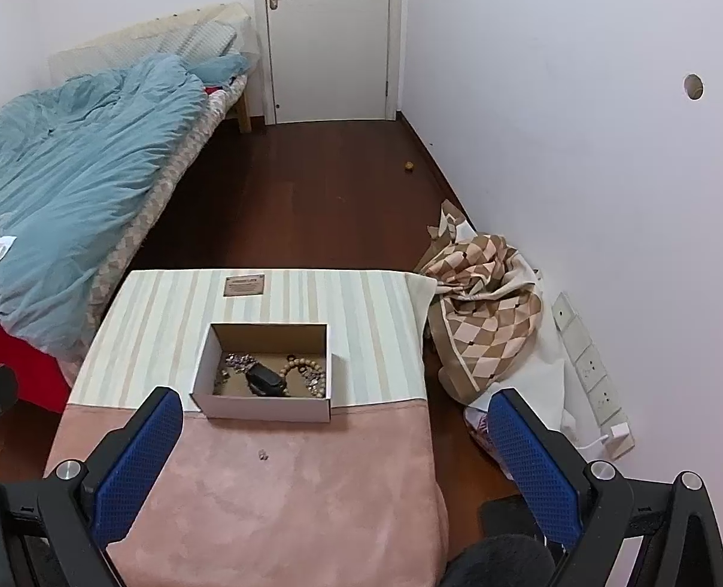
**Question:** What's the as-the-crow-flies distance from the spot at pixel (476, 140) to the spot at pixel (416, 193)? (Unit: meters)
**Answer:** 0.50 m.

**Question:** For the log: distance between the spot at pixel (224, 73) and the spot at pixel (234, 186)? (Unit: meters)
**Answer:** 0.66 m.

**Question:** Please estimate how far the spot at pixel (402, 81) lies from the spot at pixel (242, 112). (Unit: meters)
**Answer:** 1.11 m.

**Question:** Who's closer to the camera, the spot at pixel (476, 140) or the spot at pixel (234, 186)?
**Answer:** The spot at pixel (476, 140).

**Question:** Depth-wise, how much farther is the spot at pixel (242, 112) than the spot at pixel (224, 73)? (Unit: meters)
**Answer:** 0.54 m.

